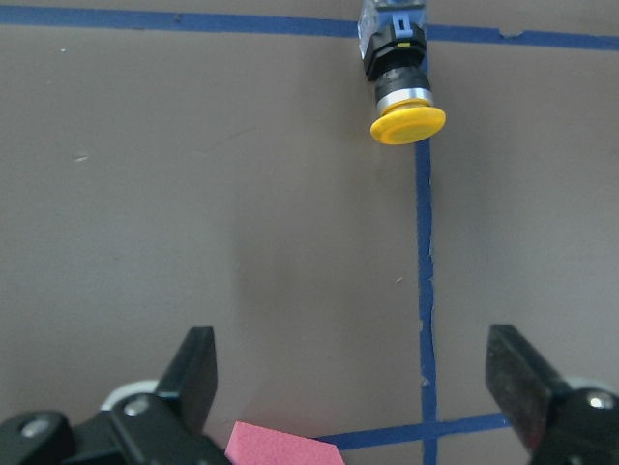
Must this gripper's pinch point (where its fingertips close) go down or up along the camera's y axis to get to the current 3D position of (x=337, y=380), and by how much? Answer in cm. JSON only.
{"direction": "down", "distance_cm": 4.6}

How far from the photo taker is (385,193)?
26.5 cm

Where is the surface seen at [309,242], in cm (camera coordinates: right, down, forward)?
(-0.5, 0.7, 25.6)

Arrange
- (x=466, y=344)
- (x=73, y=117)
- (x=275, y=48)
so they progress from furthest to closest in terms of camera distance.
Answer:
(x=466, y=344), (x=275, y=48), (x=73, y=117)

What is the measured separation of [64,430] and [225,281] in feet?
0.485

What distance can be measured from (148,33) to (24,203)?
10.9cm

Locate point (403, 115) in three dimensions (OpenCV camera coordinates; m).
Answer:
(0.043, -0.057, 0.223)

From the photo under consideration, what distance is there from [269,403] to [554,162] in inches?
9.00

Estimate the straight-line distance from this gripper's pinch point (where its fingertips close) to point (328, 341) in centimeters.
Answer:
10.1

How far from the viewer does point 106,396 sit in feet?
0.768

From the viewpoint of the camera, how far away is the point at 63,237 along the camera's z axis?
0.758 feet

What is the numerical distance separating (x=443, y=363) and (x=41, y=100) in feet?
0.866

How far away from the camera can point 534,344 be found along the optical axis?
11.15 inches

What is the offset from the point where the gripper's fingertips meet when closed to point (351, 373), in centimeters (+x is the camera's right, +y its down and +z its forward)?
(0.8, 4.3, 10.1)

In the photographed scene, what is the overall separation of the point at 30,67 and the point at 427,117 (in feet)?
0.664

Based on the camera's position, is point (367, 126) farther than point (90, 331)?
Yes

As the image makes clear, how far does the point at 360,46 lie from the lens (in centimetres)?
26.3

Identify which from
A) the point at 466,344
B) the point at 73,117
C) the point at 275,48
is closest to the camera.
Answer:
the point at 73,117

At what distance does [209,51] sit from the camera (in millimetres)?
246

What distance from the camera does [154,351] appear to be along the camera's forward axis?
0.784ft

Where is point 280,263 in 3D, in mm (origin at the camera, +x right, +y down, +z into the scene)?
(-20, 18, 253)

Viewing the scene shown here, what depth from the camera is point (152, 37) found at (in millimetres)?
240

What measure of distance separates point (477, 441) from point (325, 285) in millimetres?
135

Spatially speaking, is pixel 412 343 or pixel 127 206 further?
pixel 412 343

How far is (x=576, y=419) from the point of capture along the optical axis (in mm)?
94

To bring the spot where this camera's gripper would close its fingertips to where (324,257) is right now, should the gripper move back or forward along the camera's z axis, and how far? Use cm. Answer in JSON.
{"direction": "forward", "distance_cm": 9.8}

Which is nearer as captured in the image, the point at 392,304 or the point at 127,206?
the point at 127,206
